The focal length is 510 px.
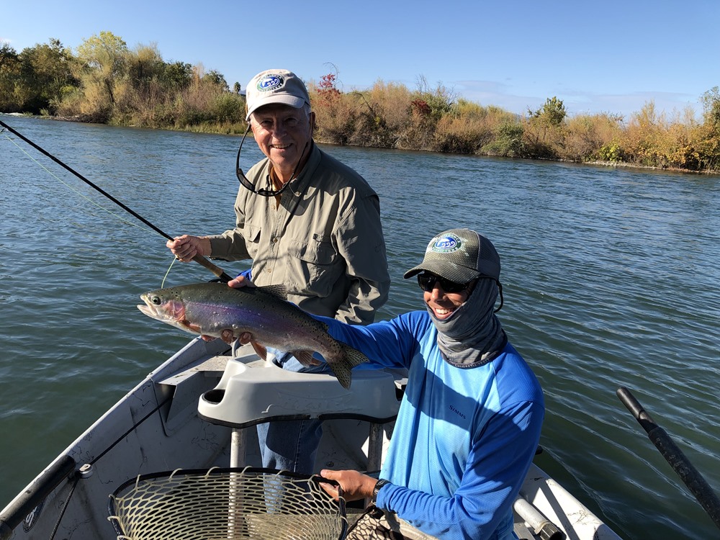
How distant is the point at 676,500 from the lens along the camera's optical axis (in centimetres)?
508

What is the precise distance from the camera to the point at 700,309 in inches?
384

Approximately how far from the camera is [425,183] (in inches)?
925

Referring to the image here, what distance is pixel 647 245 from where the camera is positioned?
14602mm

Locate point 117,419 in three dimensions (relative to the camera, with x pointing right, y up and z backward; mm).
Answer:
(-1559, -959, -3297)

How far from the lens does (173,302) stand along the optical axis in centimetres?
274

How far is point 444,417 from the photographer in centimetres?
225

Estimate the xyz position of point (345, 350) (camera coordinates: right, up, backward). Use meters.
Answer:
(-0.08, -0.41, -2.63)

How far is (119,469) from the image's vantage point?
329 centimetres

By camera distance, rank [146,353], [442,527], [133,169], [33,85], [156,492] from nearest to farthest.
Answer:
[442,527] → [156,492] → [146,353] → [133,169] → [33,85]

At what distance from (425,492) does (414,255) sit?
32.9 ft

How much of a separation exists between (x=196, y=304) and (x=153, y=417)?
4.67ft

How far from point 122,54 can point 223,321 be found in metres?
57.9

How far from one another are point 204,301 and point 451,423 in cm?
140

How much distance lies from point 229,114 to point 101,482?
49.5 meters

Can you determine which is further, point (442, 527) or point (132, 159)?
point (132, 159)

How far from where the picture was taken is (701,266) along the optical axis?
12.8 m

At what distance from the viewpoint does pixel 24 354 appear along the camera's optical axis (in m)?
6.41

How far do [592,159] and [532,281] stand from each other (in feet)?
123

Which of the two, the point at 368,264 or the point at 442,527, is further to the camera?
the point at 368,264

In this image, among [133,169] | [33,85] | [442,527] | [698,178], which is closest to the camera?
[442,527]

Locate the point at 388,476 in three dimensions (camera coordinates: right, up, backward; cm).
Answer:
(14, -101, -253)

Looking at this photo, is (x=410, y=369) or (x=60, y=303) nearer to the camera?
(x=410, y=369)
